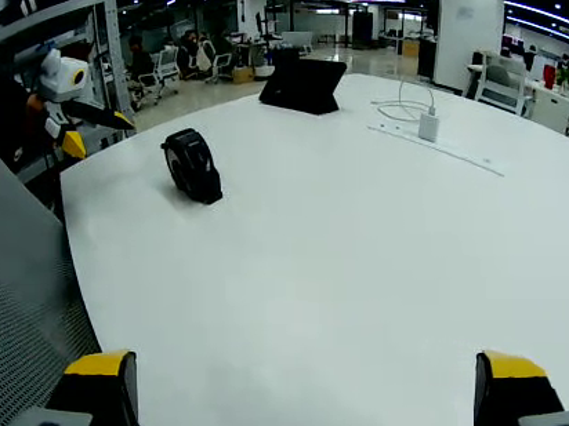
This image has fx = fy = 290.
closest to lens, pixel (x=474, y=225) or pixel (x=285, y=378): Pixel (x=285, y=378).
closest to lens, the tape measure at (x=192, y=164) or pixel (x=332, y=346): Pixel (x=332, y=346).
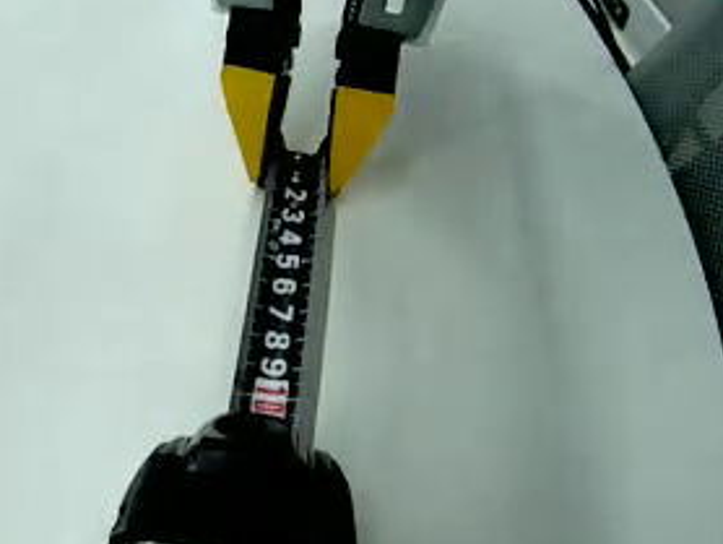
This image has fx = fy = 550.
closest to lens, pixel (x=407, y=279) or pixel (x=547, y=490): Pixel (x=547, y=490).
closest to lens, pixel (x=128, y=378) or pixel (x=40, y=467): Pixel (x=40, y=467).
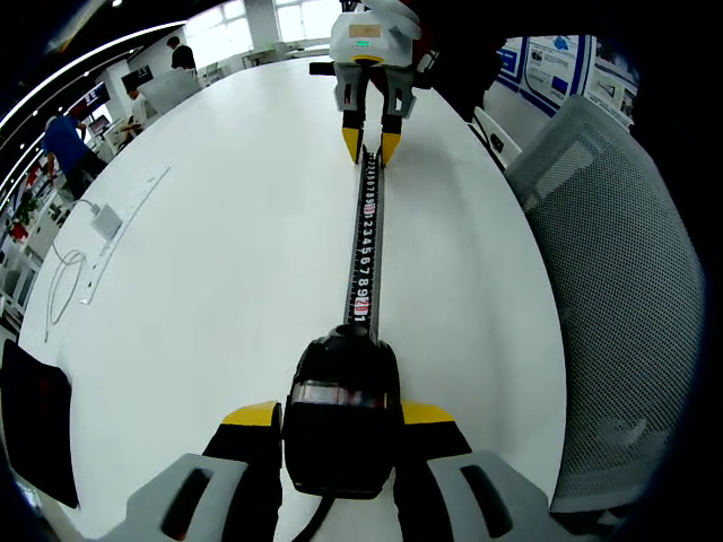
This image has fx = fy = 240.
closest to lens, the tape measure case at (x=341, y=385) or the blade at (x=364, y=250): The tape measure case.
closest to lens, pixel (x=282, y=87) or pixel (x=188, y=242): Pixel (x=188, y=242).
